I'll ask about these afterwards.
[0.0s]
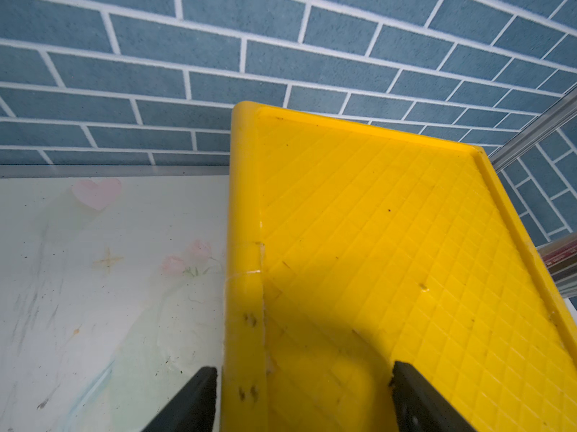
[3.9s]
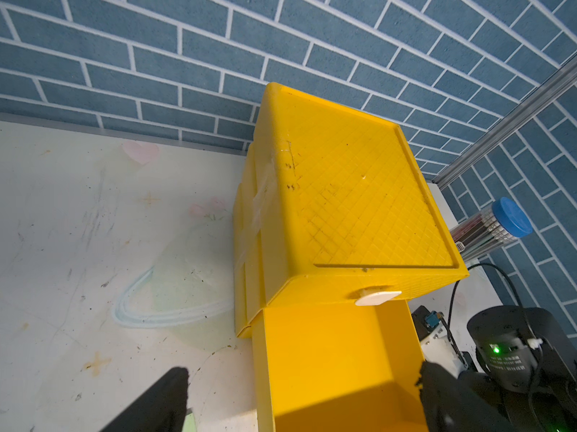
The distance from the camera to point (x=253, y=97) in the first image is 34 cm.
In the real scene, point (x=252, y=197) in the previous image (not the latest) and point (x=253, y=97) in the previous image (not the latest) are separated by 27 cm, point to point.
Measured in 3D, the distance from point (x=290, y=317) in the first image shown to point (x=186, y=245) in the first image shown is 27 cm.
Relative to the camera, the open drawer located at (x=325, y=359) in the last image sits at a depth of 29 cm.
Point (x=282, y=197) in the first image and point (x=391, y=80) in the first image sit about 33 cm from each other.
